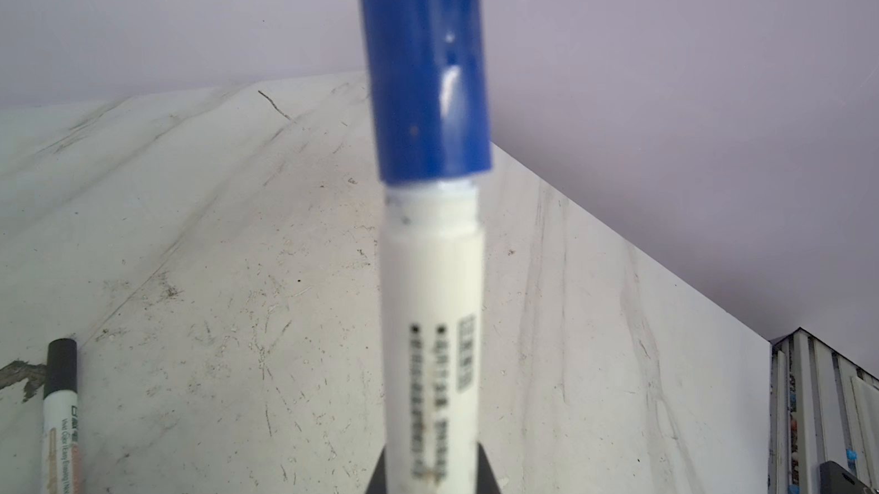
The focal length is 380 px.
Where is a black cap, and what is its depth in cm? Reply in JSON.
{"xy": [60, 378], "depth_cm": 21.7}
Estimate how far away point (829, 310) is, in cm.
48.9
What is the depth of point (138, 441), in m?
0.218
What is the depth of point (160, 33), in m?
0.408
